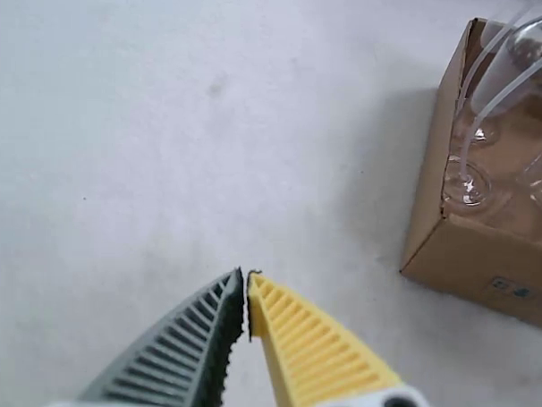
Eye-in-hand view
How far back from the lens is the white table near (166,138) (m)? 0.237 meters or so.
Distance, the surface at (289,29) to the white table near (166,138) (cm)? About 13.9 centimeters, straight-line.
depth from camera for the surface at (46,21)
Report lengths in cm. Around 29.0 centimeters.
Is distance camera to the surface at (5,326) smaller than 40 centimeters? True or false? True.
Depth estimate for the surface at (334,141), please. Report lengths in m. Estimated at 0.246 meters.
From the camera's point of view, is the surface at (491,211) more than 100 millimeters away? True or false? True.
